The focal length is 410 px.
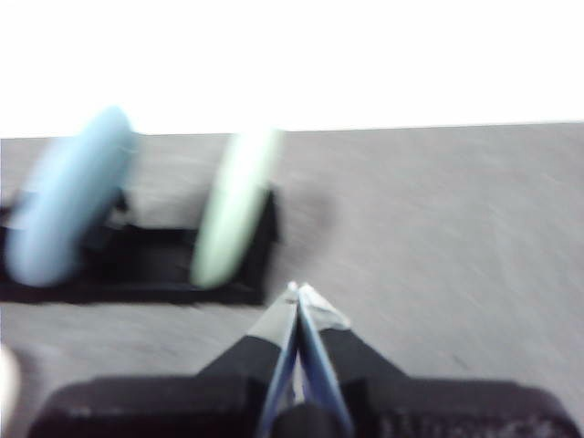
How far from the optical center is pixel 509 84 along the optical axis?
2.354 ft

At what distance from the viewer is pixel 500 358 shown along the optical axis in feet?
1.111

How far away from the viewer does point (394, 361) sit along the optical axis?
13.52 inches

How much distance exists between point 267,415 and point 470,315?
346mm

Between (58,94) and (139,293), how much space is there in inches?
22.98

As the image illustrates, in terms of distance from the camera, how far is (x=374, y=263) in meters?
0.449

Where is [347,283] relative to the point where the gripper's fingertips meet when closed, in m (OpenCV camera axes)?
(0.050, 0.042, 0.292)

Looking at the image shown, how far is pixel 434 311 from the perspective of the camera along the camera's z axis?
1.266 feet

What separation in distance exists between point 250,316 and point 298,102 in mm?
487

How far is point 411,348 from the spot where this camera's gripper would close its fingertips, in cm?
25.4

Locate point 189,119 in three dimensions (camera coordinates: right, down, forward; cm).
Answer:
(-21.5, -19.2, 80.7)

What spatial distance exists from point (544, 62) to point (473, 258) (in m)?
0.454

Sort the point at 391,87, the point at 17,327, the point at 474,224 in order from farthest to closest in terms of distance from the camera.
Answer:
the point at 391,87 → the point at 474,224 → the point at 17,327

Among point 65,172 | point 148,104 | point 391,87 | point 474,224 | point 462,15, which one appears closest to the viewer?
point 65,172

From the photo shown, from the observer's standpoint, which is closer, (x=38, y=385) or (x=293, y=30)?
(x=38, y=385)

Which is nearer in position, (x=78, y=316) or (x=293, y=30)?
(x=78, y=316)

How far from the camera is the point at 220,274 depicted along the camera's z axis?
36.6 centimetres

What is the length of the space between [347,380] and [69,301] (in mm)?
428

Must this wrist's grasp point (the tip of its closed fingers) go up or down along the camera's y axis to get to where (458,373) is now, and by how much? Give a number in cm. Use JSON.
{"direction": "down", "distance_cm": 9.9}

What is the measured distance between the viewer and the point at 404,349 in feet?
1.156

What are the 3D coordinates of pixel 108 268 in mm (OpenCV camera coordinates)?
(-203, 54, 440)

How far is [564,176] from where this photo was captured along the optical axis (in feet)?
1.877

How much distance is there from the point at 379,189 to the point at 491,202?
14.4 centimetres

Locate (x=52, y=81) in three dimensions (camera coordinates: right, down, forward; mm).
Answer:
(-469, -259, 785)

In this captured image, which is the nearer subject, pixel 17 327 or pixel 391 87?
pixel 17 327

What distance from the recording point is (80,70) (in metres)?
0.770

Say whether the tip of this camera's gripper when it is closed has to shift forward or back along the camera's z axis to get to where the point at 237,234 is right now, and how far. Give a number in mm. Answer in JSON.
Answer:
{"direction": "forward", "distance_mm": 192}
